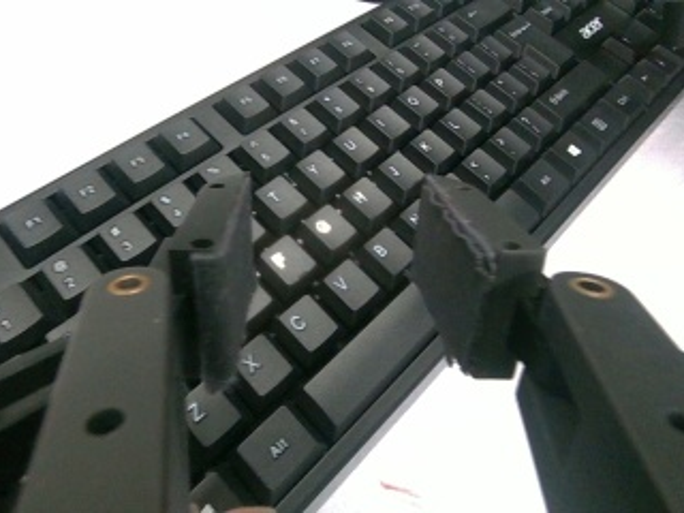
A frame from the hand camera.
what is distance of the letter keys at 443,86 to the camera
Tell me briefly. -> From the lens, the letter keys at 443,86 is about 19.9 centimeters away.
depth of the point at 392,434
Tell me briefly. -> The point at 392,434 is at a depth of 14.6 centimeters.
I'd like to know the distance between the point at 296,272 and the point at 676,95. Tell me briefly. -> The point at 676,95 lies at a distance from the point at 296,272 of about 21.7 centimeters.
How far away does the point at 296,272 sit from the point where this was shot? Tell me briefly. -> The point at 296,272 has a depth from the camera of 14.4 centimeters.
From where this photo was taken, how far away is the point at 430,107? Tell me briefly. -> Measured from the camera, the point at 430,107 is 19.1 centimeters away.
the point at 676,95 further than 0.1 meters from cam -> yes
